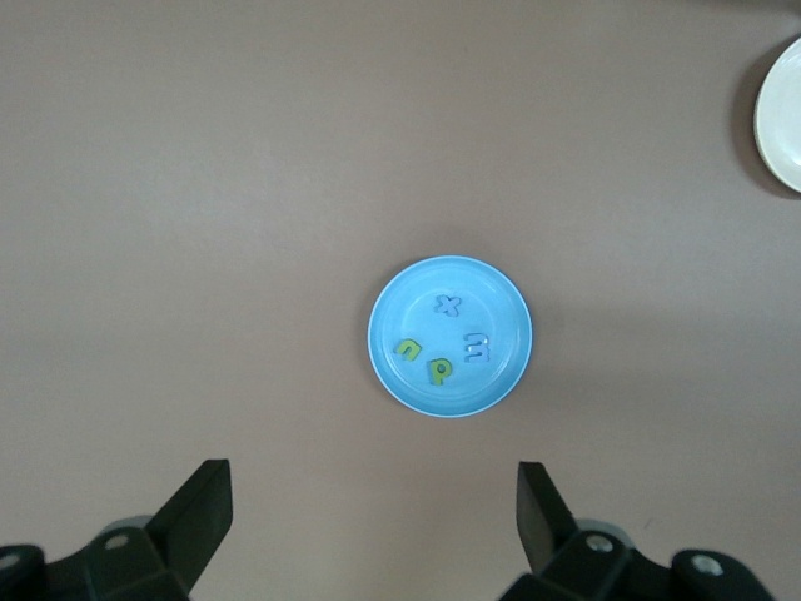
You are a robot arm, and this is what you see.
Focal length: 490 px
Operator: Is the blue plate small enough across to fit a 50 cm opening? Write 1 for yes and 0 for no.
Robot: 1
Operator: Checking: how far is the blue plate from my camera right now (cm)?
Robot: 61.4
